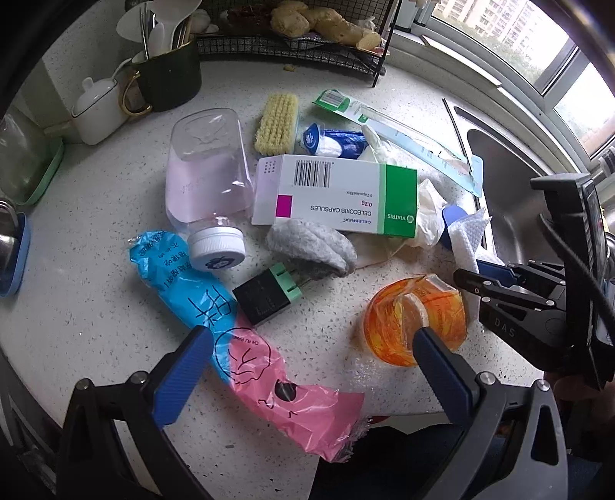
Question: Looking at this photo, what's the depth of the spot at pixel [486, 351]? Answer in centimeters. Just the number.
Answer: 18

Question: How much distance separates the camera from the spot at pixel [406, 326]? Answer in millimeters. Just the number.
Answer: 123

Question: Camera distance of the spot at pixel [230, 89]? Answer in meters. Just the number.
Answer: 0.24

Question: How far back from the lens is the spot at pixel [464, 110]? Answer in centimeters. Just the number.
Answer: 31

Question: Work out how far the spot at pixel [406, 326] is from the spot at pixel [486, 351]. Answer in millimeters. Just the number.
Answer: 145

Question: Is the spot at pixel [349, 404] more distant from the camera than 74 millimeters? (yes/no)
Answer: Yes

